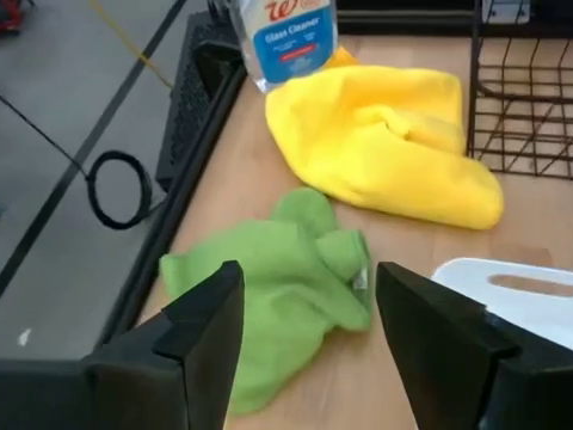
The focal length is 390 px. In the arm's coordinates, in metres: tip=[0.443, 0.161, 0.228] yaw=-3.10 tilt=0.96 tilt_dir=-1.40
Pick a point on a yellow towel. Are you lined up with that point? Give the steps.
Yellow towel: at (363, 120)
Where the gripper would land if lowered straight down: (345, 410)
Offset right in the image ≈ 0.046 m
Offset up in the image ≈ 0.257 m
Image right, in the arm's axes = (cos(yaw), sin(yaw)) = (cos(-3.10), sin(-3.10)) = (-0.999, -0.042)
Image up, in the arm's axes = (-sin(yaw), cos(yaw)) = (0.042, -0.999)
Move = offset right · image right + offset up · image up = 0.046 · (-0.999, -0.042) + 0.257 · (0.042, -0.999) = (-0.035, -0.259) m
Target = tip + move = (0.443, 0.161) + (-0.035, -0.259) = (0.408, -0.098) m
Distance to move = √((-0.035)² + (-0.259)²) = 0.261 m
Lined up (within 0.02 m)? 0.261 ≥ 0.02, so no
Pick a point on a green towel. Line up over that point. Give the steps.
Green towel: at (302, 258)
Where the gripper would land if lowered straight down: (345, 410)
Offset right in the image ≈ -0.018 m
Offset up in the image ≈ 0.082 m
Image right, in the arm's axes = (cos(yaw), sin(yaw)) = (cos(-3.10), sin(-3.10)) = (-0.999, -0.042)
Image up, in the arm's axes = (-sin(yaw), cos(yaw)) = (0.042, -0.999)
Move = offset right · image right + offset up · image up = -0.018 · (-0.999, -0.042) + 0.082 · (0.042, -0.999) = (0.021, -0.081) m
Target = tip + move = (0.443, 0.161) + (0.021, -0.081) = (0.464, 0.080) m
Distance to move = √(0.021² + (-0.081)²) = 0.084 m
Already lined up (within 0.02 m)? 0.084 ≥ 0.02, so no
